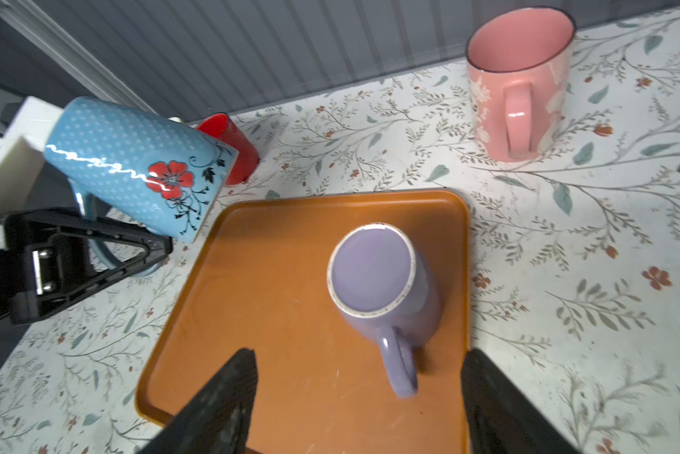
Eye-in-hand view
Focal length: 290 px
(1) For the pink mug @ (519, 45) to have a larger x coordinate than the blue mug @ (155, 167), which way must the x-axis increase across the image: left or right?
Solution: right
(2) To push the pink mug @ (519, 45) toward the blue mug @ (155, 167), which side of the pink mug @ (519, 45) does my hand go on, left or right, from the camera's view?
Solution: right
(3) Which of the blue mug @ (155, 167) or the pink mug @ (519, 45) could a straight wire from the camera reach only using the longer length?
Solution: the pink mug
(4) If a level laser beam moves upward across the image from its bottom, which of the blue mug @ (155, 167) or the pink mug @ (519, 45) does it cross first?
Solution: the blue mug
(5) If y coordinates were measured upward from the bottom edge of the photo, which of the pink mug @ (519, 45) or the blue mug @ (155, 167) would have the smaller y?
Solution: the blue mug
